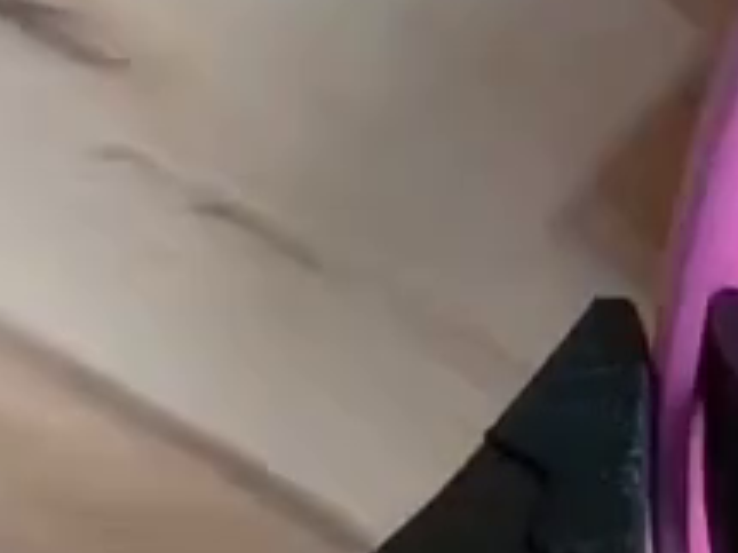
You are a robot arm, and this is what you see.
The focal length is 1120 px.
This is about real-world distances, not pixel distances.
The estimated distance from pixel x=650, y=53 to pixel x=317, y=530 is 3.4 inches.
Along the camera's viewing axis, pixel x=410, y=407 is 6.4 inches out.
In the depth comparison of pixel x=77, y=475 and pixel x=650, y=53, the closer one is pixel x=650, y=53.
The real-world distance between pixel x=327, y=293 and pixel x=447, y=348 is approximately 0.7 inches.
